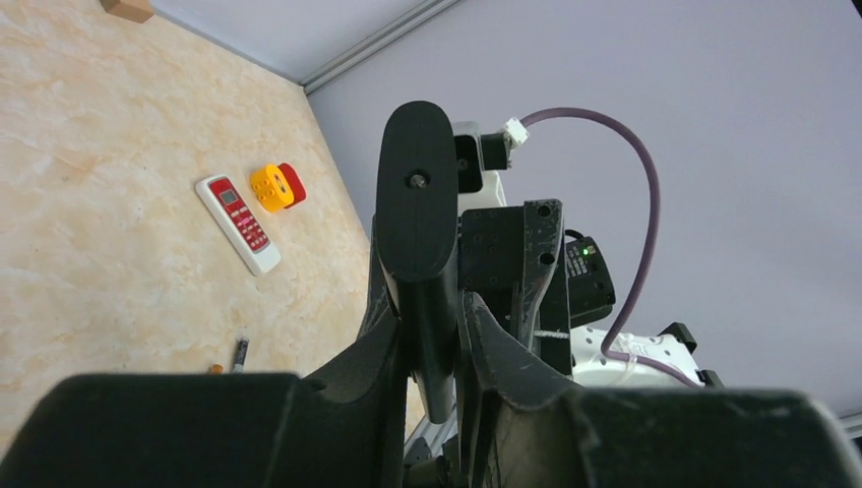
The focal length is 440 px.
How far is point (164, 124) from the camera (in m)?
0.52
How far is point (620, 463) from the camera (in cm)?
3.6
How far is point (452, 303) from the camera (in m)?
0.09
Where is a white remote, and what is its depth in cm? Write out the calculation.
Position in the image: (217, 190)
Edges: (207, 178), (269, 268)
Span in the image = sqrt((269 - 207)^2 + (268 - 178)^2) = 109 px
Actual span: about 13.2 cm
Distance from the camera = focal length * actual span / span in the image = 440 * 13.2 / 109 = 53.3 cm
